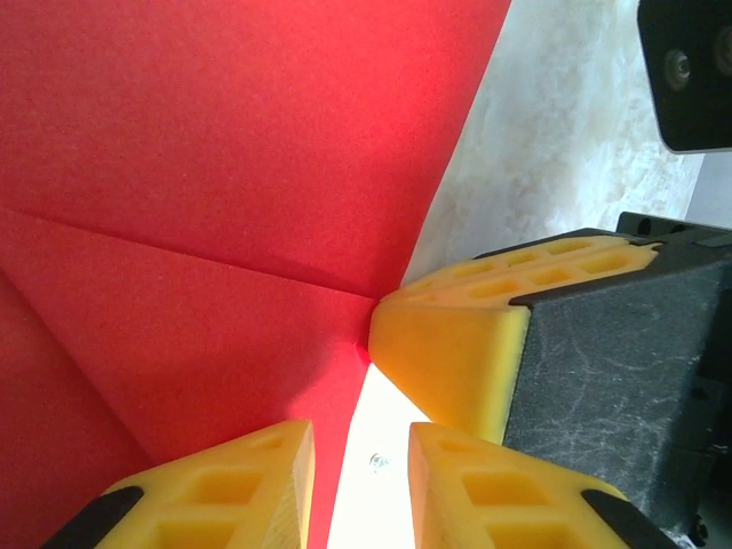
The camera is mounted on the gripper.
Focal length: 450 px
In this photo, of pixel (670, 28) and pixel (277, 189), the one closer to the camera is pixel (277, 189).
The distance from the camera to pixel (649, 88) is 24.0 centimetres.
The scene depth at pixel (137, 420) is 7.5 centimetres.
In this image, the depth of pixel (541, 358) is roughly 7.8 centimetres.
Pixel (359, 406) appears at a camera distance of 12.2 centimetres.
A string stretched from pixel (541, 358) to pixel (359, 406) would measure 5.7 centimetres.
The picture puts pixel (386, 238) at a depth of 11.0 centimetres.
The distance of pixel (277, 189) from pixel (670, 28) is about 10.4 centimetres.
